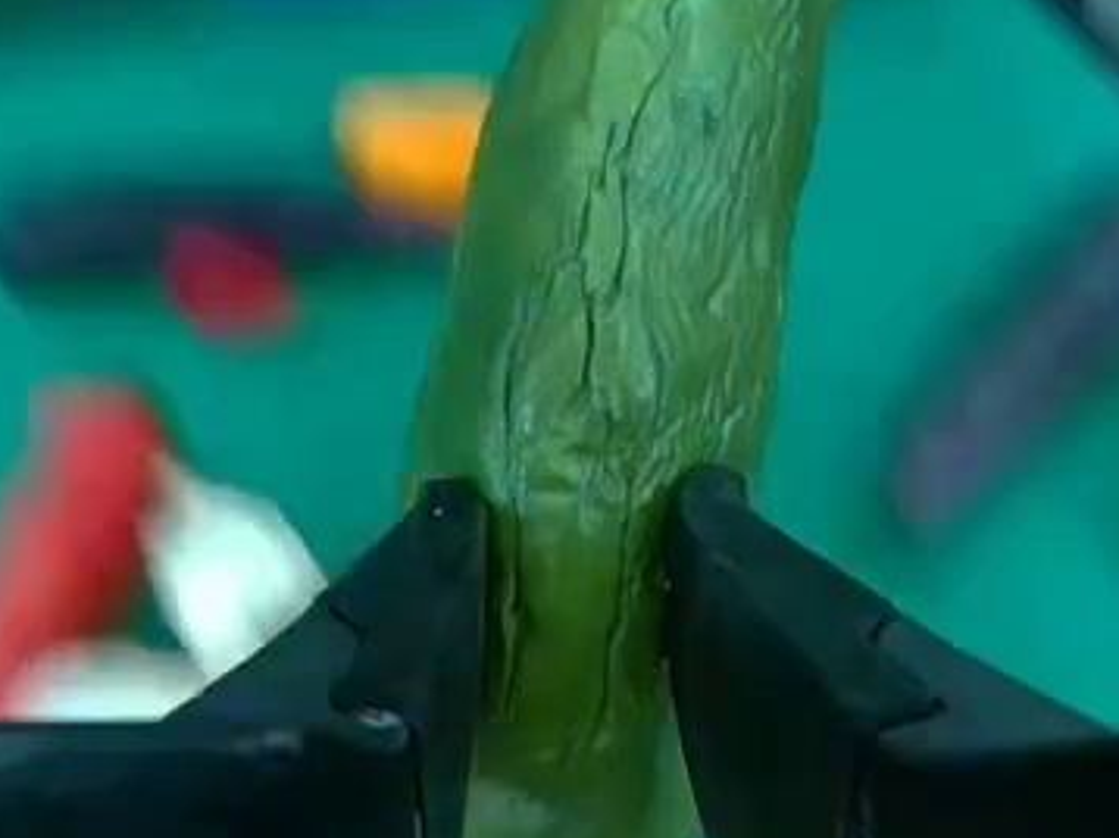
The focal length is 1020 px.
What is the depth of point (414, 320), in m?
0.347
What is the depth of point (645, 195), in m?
0.104
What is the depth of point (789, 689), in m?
0.068
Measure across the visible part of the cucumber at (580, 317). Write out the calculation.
Real size: about 3.6 cm
Edges: (451, 294), (777, 353)
Size in the image = sqrt((777 - 451)^2 + (353 - 294)^2) = 331 px
